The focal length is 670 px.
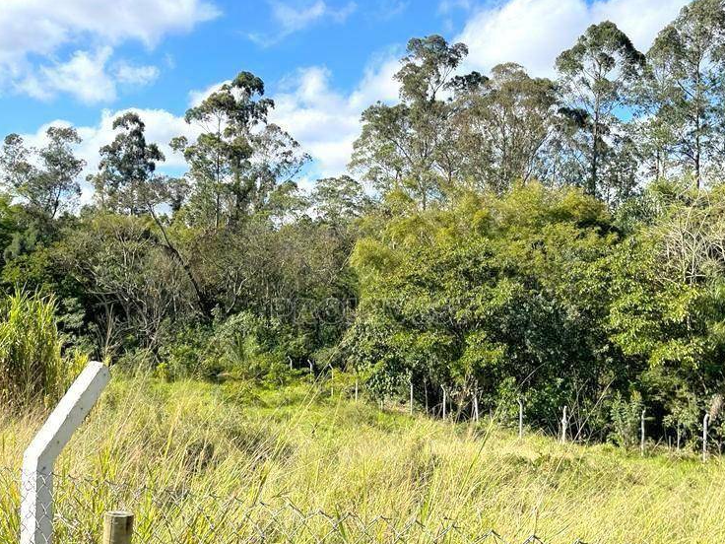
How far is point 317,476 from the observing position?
2.99 meters

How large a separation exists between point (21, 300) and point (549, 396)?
27.8ft

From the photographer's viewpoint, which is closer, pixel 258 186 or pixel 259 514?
pixel 259 514

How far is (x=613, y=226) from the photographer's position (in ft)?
50.7

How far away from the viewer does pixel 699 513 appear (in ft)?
10.1

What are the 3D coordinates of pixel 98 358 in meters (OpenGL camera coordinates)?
(-4.68, -1.53, -11.68)

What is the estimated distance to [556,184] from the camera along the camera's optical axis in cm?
2117

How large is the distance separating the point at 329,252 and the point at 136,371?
1122 cm

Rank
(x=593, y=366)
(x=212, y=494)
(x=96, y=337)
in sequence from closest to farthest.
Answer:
1. (x=212, y=494)
2. (x=593, y=366)
3. (x=96, y=337)

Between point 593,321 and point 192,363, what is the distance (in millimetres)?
7309

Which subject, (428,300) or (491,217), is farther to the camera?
(491,217)

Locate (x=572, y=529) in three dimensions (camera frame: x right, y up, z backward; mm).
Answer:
(780, -958, -2497)

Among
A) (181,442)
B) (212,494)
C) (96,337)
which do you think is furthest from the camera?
(96,337)

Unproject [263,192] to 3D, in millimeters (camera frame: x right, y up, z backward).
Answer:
(-3583, 2856, -24090)

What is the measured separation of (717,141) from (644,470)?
68.9ft

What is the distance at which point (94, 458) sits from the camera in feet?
9.32

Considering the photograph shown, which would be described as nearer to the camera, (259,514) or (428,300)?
(259,514)

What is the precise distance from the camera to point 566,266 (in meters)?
11.7

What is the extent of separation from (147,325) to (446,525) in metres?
13.2

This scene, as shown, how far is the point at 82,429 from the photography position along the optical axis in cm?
360

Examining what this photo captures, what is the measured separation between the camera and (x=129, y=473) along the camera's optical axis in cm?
277

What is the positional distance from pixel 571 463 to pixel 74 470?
11.5 feet

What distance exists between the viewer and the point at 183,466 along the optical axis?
3198 millimetres
